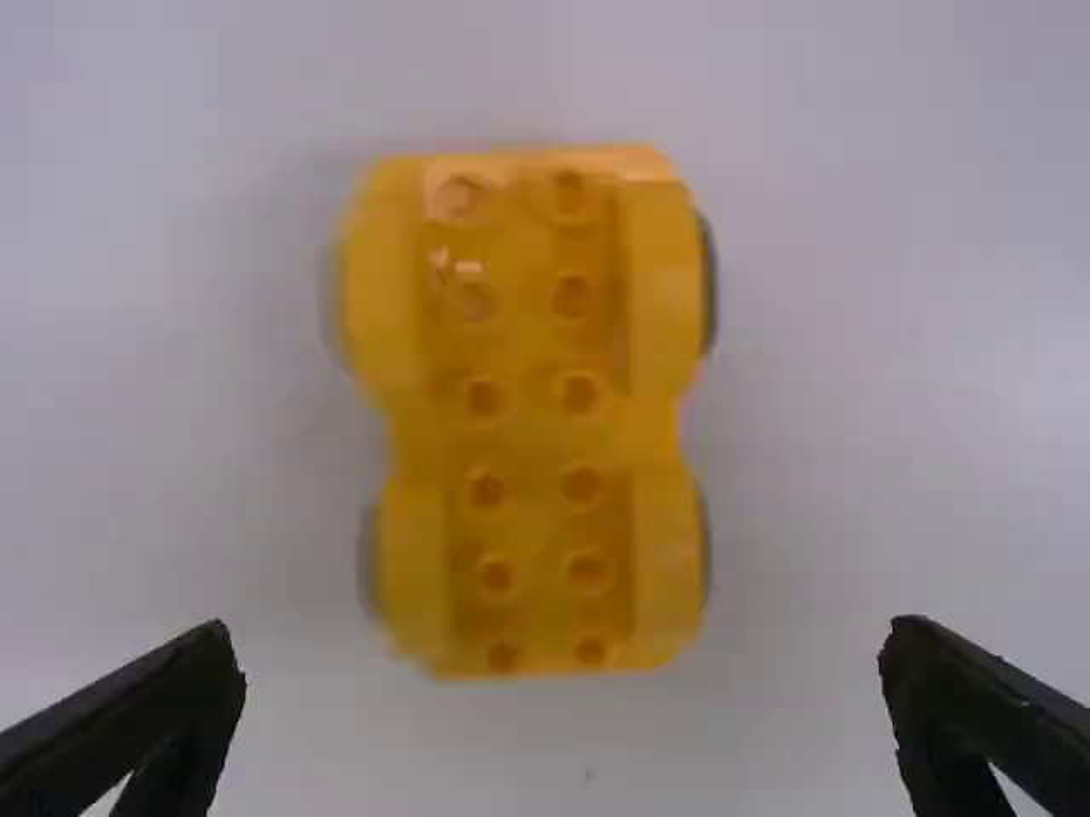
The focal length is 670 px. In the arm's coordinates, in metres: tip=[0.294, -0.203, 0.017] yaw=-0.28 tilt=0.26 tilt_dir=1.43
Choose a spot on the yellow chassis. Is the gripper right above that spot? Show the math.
Yellow chassis: at (530, 428)
Where the gripper would land: (567, 579)
Gap right in the image ≈ -0.007 m
Gap up in the image ≈ 0.027 m
Image right, in the arm's axes = (cos(yaw), sin(yaw)) = (cos(-0.28), sin(-0.28)) = (0.961, -0.276)
Image up, in the arm's axes = (-sin(yaw), cos(yaw)) = (0.276, 0.961)
Move = gap right × image right + gap up × image up = -0.007 × (0.961, -0.276) + 0.027 × (0.276, 0.961) = (0.001, 0.028) m
Goal = tip + move = (0.294, -0.203) + (0.001, 0.028) = (0.295, -0.175) m
Length of the move = √(0.001² + 0.028²) = 0.028 m
Lined up (within 0.02 m)? 0.028 ≥ 0.02, so no
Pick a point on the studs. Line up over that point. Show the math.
Studs: at (579, 485)
Where the gripper would land: (567, 579)
Gap right in the image ≈ 0.002 m
Gap up in the image ≈ 0.017 m
Image right, in the arm's axes = (cos(yaw), sin(yaw)) = (cos(-0.28), sin(-0.28)) = (0.961, -0.276)
Image up, in the arm's axes = (-sin(yaw), cos(yaw)) = (0.276, 0.961)
Move = gap right × image right + gap up × image up = 0.002 × (0.961, -0.276) + 0.017 × (0.276, 0.961) = (0.007, 0.016) m
Goal = tip + move = (0.294, -0.203) + (0.007, 0.016) = (0.301, -0.187) m
Length of the move = √(0.007² + 0.016²) = 0.017 m
Lined up before the move (within 0.02 m)? 0.017 < 0.02, so yes
